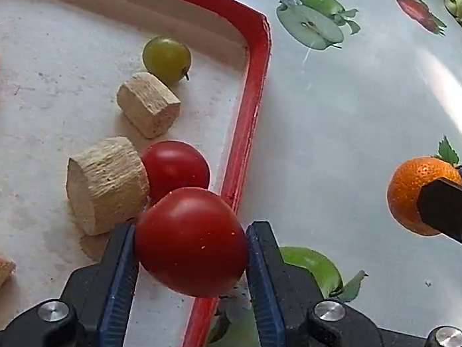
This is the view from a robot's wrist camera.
At a 2 centimetres opening, is the tomato seen at (190, 242) too wide for the gripper fingers? Answer yes or no. yes
From the camera's view, to reach the green fruit seen at (168, 58), which way must the red-rimmed white tray seen at (68, 14) travel horizontally? right
Which side of the red-rimmed white tray seen at (68, 14) is the tomato seen at (190, 242) on in the image, left or right? right
